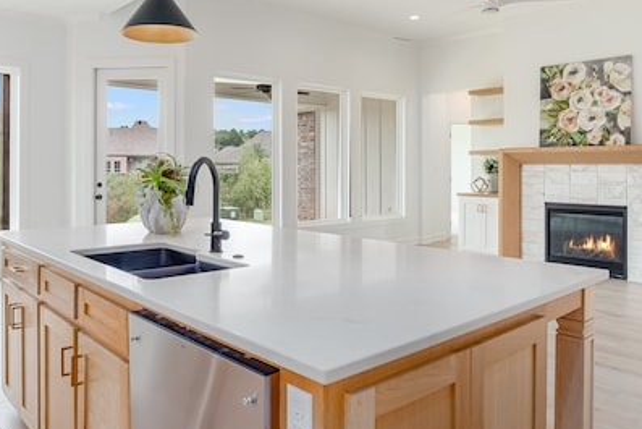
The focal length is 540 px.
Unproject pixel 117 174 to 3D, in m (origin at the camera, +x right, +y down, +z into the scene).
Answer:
(-2.24, -0.45, 5.73)

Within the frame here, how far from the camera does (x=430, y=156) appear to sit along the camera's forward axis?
27.4 feet

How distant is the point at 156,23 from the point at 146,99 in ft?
10.5

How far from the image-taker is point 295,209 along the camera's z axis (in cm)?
657

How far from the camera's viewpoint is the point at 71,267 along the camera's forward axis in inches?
70.3

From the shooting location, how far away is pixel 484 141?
798 cm

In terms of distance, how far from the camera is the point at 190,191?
2.19m

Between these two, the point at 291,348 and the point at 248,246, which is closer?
the point at 291,348

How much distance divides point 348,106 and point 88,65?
3332mm

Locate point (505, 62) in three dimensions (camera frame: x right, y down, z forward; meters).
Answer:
(2.28, -1.90, 6.72)

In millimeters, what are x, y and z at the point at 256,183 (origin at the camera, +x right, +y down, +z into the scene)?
(-793, -379, 6450)

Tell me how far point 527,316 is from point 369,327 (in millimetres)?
556

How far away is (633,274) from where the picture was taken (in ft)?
19.5

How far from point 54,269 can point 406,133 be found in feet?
22.1

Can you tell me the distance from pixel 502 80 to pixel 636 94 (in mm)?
1911

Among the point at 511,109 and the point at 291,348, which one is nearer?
the point at 291,348

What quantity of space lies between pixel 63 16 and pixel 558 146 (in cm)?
569

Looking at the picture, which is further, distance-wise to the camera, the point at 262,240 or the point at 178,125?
the point at 178,125

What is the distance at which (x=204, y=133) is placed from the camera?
5.61 meters

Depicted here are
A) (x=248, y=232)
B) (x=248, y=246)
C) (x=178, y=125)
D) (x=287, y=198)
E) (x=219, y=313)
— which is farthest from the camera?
(x=287, y=198)

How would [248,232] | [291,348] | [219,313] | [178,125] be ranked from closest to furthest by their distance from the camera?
[291,348] < [219,313] < [248,232] < [178,125]

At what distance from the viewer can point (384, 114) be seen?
26.4 feet

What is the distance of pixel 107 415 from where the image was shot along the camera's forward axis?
1.63 metres
